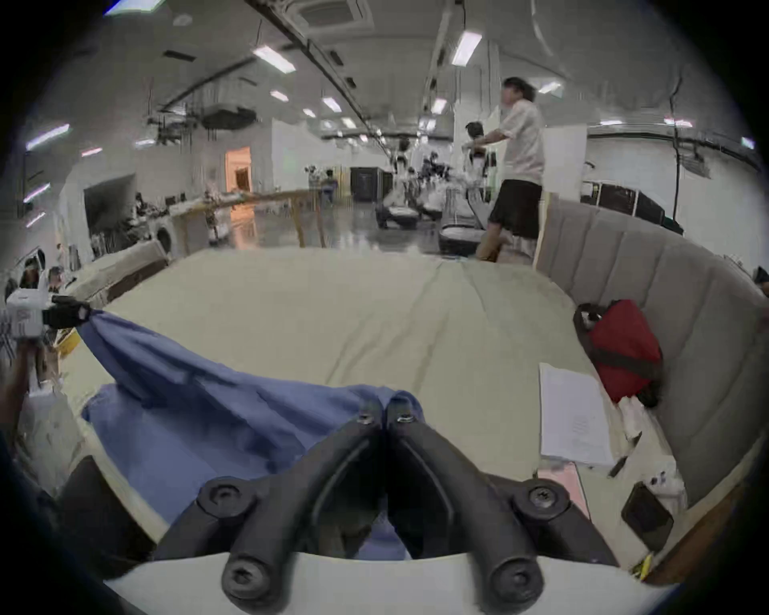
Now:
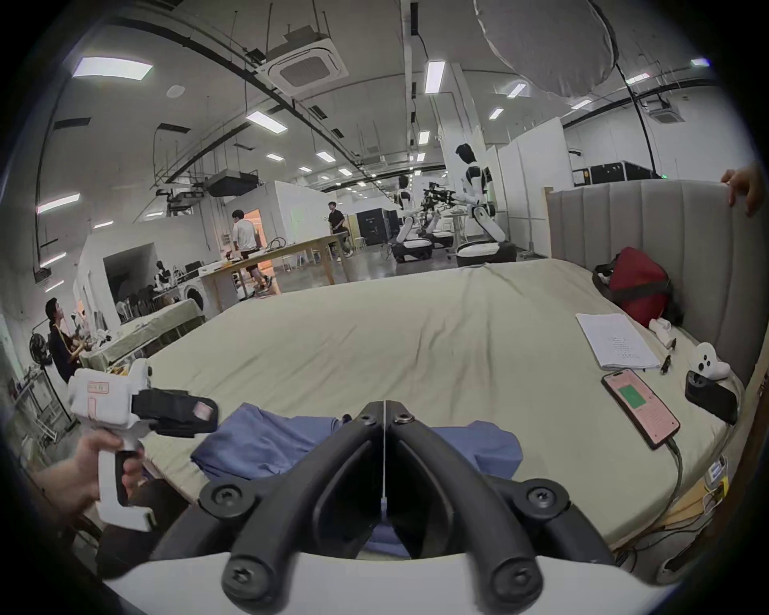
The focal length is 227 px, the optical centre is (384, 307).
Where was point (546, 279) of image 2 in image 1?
[520, 298]
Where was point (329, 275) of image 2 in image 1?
[300, 233]
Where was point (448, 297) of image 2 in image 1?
[402, 296]
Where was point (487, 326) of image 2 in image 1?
[428, 351]
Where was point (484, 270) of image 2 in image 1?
[457, 267]
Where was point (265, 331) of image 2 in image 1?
[205, 297]
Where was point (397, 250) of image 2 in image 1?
[381, 214]
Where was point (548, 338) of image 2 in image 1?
[493, 389]
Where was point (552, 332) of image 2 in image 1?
[502, 383]
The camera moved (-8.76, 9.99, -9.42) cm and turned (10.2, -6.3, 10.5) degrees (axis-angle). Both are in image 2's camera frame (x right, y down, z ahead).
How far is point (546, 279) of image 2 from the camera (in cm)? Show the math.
Match in image 1: (520, 298)
Lens distortion: too large to triangulate
Estimated depth ≈ 70.3 cm
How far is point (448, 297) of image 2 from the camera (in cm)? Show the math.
Match in image 1: (402, 296)
Lens distortion: small
Corrected for the turn = (402, 296) rotated by (-10.2, 6.3, -10.5) degrees = (429, 331)
Shift in y = 331 − 297 = 34 px
Pixels from centre = 331 − 307 = 24 px
Depth = (focal length × move down − pixels from centre × move ahead) / shift = (227 × 9.99 − 24 × (-9.42)) / 34 = (2267.73 − (-226.08)) / 34 = 2493.81 / 34 = 73.3 cm
